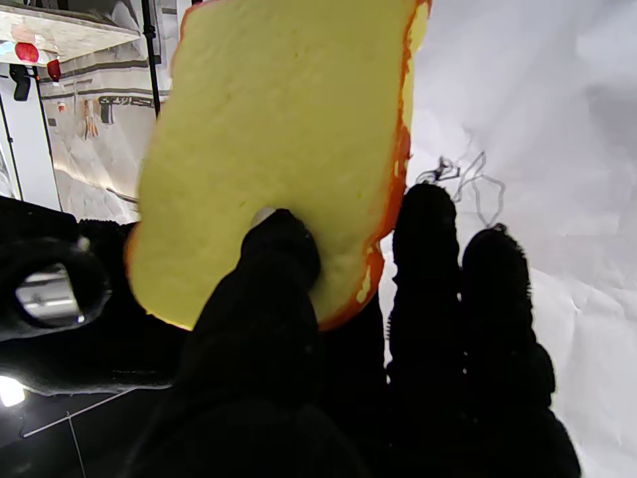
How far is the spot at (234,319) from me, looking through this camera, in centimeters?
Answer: Approximately 7cm.
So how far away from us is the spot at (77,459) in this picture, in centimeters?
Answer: Approximately 290cm.
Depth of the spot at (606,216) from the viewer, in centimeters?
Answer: Approximately 55cm.
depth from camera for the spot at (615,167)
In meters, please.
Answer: Approximately 0.56m.
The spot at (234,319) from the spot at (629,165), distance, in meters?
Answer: Approximately 0.71m.
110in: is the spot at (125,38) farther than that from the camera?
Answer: No.
